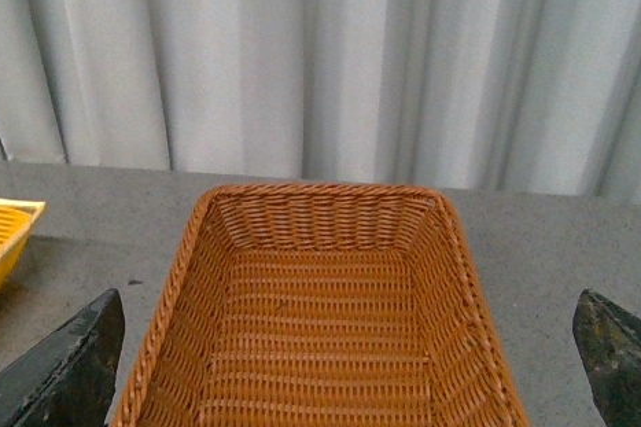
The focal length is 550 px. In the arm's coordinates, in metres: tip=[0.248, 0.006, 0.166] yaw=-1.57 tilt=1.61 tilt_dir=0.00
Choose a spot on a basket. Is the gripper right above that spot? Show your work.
Basket: at (321, 363)
Going straight down, the gripper lands: below the image
Gap right in the image ≈ 0.007 m
Gap up in the image ≈ 0.233 m
Image right, in the arm's axes = (cos(yaw), sin(yaw)) = (cos(-1.57), sin(-1.57)) = (0.001, -1.000)
Image up, in the arm's axes = (-sin(yaw), cos(yaw)) = (1.000, 0.001)
Move = gap right × image right + gap up × image up = 0.007 × (0.001, -1.000) + 0.233 × (1.000, 0.001) = (0.233, -0.007) m
New position = tip + move = (0.248, 0.006) + (0.233, -0.007) = (0.481, -0.001) m
Distance to move = √(0.233² + (-0.007)²) = 0.233 m
Lined up (within 0.02 m)? 0.233 ≥ 0.02, so no
